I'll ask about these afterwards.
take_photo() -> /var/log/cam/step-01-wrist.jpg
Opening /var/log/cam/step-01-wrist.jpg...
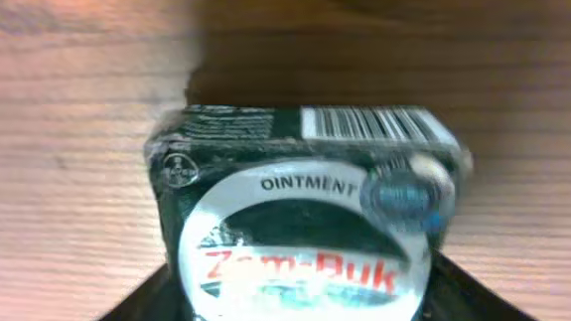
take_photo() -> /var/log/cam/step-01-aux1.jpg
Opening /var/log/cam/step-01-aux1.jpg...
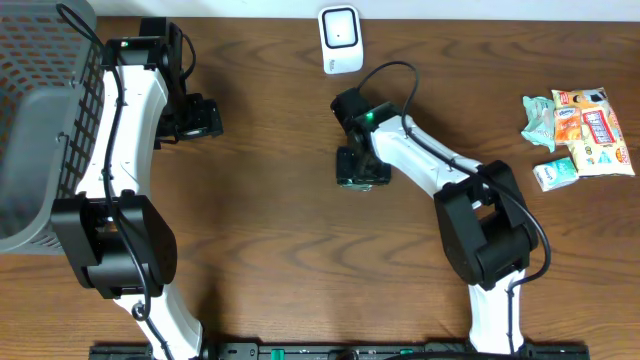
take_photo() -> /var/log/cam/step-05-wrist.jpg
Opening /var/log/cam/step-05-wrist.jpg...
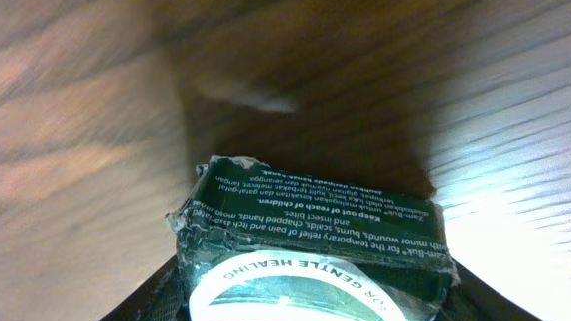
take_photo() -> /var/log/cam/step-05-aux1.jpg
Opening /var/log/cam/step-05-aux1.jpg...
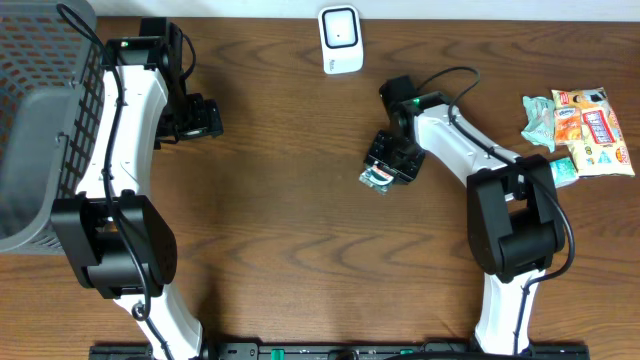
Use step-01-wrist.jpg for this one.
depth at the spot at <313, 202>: 6.1 cm
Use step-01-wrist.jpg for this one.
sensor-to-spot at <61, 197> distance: 10.4 cm
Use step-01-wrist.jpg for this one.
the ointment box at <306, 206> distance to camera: 6.1 cm
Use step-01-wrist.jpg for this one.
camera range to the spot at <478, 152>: 8.4 cm
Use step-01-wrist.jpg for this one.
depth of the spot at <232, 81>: 8.2 cm
